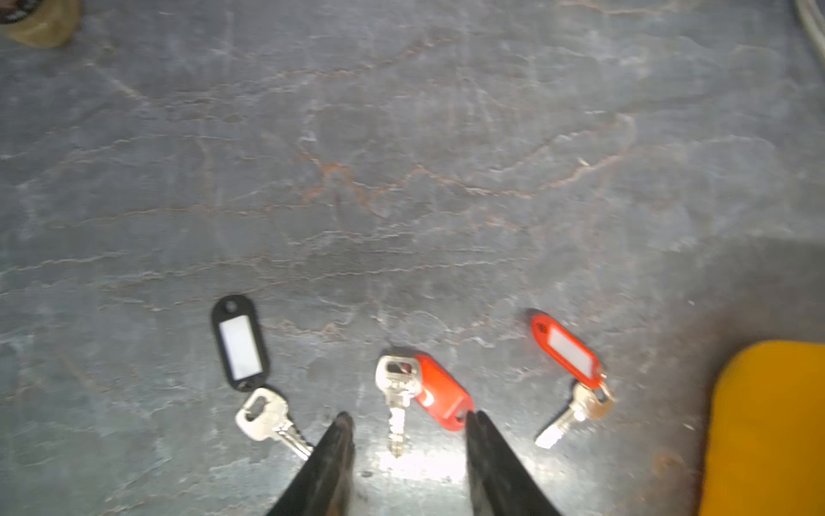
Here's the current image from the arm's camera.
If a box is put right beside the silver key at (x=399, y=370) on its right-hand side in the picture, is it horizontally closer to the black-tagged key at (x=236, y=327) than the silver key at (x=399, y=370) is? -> No
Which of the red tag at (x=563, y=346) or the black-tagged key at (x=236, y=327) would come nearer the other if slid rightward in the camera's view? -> The black-tagged key
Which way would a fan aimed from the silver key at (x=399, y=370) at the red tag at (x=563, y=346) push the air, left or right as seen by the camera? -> Right
